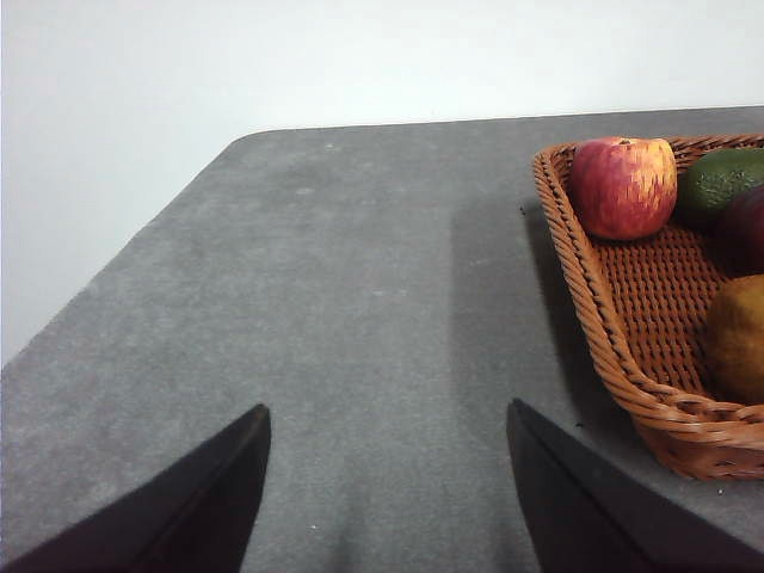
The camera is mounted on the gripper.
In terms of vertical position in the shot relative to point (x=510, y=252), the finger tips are further down.
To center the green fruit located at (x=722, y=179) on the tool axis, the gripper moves 220 millimetres right and 11 millimetres up.
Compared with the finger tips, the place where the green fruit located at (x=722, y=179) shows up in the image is higher.
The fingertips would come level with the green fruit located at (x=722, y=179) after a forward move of 260 millimetres.
